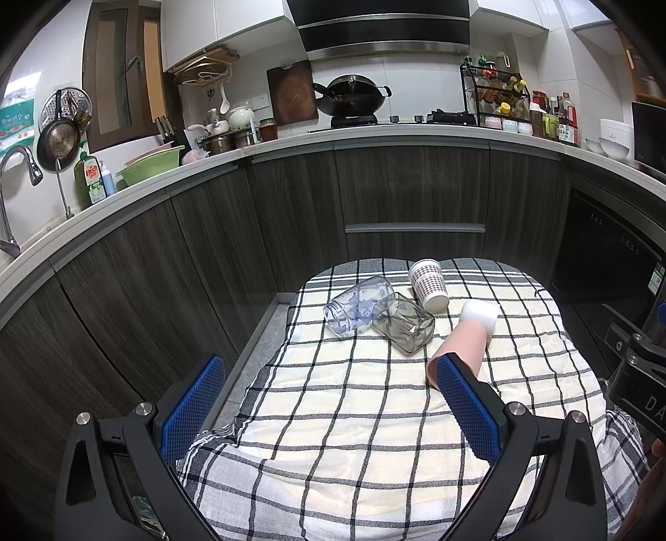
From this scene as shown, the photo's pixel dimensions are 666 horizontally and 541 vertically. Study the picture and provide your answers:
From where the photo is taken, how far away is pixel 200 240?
74.3 centimetres

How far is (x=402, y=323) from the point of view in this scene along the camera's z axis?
0.436m

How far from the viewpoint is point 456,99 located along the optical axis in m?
1.037

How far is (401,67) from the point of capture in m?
1.006

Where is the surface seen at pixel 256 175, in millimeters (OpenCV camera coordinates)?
(-309, -450, 977)

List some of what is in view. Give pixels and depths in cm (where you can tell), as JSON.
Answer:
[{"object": "pink cup", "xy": [462, 346], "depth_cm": 30.4}, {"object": "clear printed glass", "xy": [358, 307]}, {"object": "white cup", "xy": [479, 314], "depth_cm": 35.7}, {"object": "grey glass", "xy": [404, 326]}, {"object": "patterned paper cup", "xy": [429, 285], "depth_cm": 45.5}]

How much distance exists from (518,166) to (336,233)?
82.1cm

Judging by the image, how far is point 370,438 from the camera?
281 millimetres

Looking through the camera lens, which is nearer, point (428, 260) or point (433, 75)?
point (428, 260)

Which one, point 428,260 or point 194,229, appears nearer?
point 428,260

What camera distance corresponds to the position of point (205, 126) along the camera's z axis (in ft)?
3.893

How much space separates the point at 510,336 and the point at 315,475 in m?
0.391

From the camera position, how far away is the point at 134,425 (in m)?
0.052

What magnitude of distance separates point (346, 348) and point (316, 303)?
0.482 ft

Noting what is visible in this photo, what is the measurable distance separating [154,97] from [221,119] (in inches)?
19.39

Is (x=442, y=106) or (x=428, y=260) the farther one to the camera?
(x=442, y=106)

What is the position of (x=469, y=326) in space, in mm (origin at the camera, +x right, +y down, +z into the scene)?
(212, 67, 345)

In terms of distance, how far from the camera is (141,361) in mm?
498
